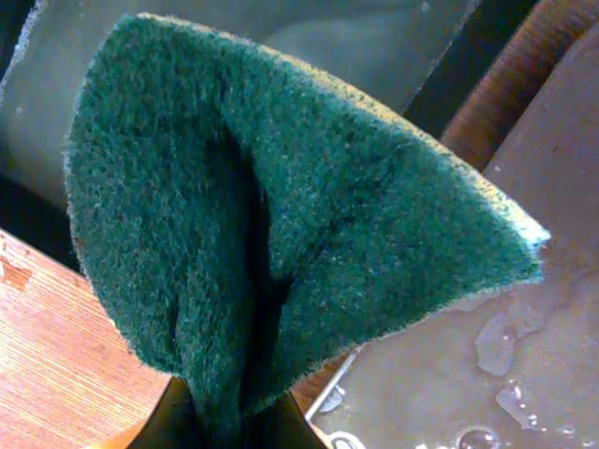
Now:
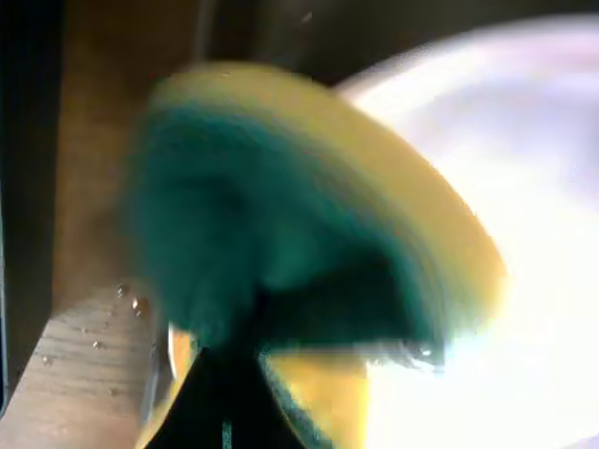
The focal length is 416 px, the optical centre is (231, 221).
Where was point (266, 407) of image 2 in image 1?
on the gripper
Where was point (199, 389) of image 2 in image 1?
on the gripper
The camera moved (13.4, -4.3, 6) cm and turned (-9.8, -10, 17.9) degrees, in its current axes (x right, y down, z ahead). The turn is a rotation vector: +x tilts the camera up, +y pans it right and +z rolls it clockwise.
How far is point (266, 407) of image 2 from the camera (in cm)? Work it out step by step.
Same point in image 1: it moves with the camera, so can't triangulate
Estimated depth ~ 6.7 cm
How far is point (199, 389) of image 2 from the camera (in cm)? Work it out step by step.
Same point in image 1: it moves with the camera, so can't triangulate
Estimated depth ~ 7.2 cm
